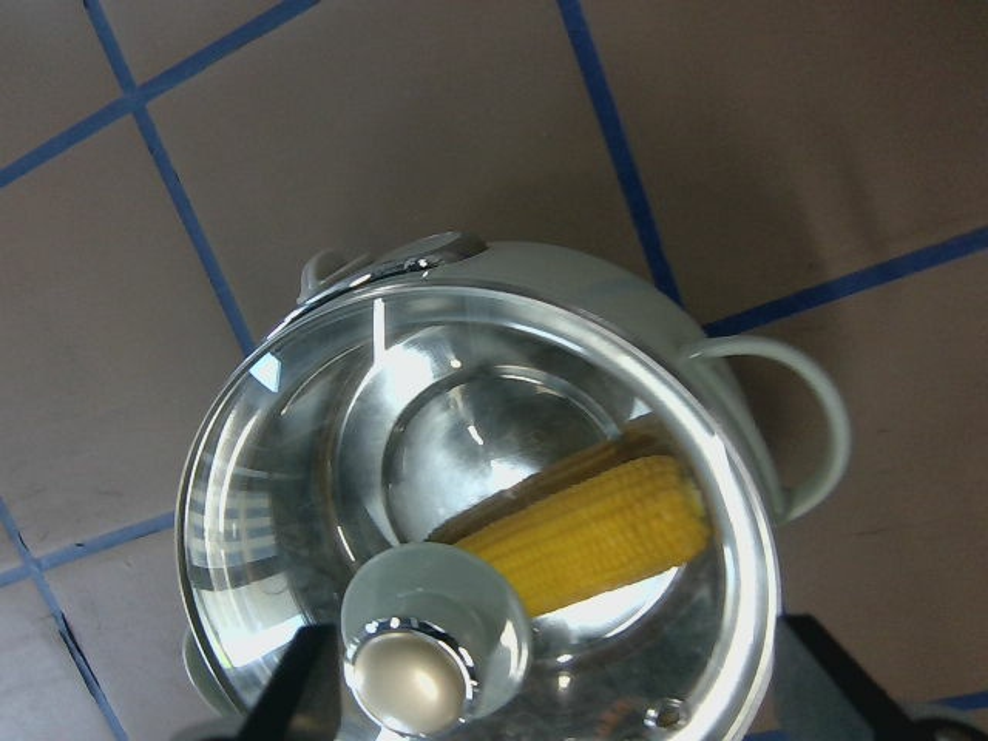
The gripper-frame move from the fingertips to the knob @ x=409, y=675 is 3.9 centimeters left, 4.1 centimeters down and 5.7 centimeters forward.
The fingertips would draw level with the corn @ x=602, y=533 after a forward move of 14.3 centimeters.
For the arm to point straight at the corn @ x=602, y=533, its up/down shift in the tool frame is 2.4 centimeters down.
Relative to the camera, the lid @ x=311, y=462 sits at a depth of 33.9 centimeters.
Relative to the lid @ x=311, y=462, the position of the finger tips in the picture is lower.
